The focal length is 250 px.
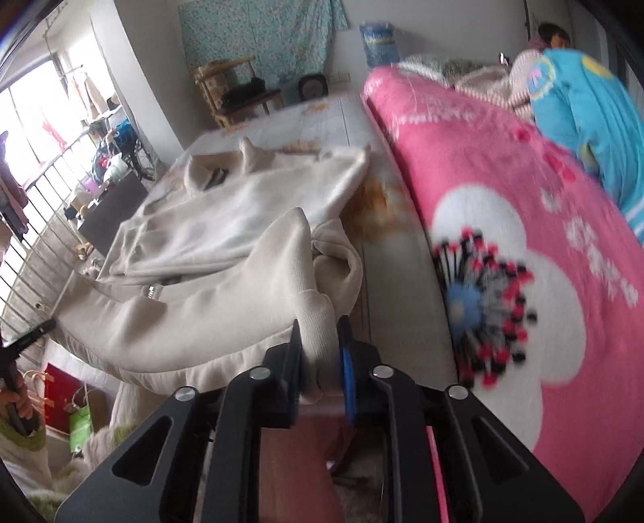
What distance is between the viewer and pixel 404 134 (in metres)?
0.360

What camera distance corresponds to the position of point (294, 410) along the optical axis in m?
0.069

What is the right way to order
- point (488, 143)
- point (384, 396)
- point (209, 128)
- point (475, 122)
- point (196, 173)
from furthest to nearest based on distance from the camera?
point (209, 128) → point (196, 173) → point (475, 122) → point (488, 143) → point (384, 396)

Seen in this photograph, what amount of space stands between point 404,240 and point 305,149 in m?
0.298

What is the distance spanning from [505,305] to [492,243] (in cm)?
5.9

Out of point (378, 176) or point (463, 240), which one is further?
point (378, 176)

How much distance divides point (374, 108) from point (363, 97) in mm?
93

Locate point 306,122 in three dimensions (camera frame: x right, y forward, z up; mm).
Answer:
(-31, 522, 345)

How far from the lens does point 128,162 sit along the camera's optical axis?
5.084 feet

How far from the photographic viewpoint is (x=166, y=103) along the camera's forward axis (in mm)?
1291

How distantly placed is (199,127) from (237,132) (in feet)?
4.889

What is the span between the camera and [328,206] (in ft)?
0.827

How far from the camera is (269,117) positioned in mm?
649

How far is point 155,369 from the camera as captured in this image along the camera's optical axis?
0.167 metres

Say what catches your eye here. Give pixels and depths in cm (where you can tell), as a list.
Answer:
- pink flowered blanket (503, 225): 17.6 cm
- railing (44, 225)
- blue pillow (584, 104)

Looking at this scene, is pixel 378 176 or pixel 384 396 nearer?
pixel 384 396

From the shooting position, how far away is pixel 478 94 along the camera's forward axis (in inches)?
15.53

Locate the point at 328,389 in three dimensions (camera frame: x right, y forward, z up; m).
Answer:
(0.004, 0.095, -0.051)
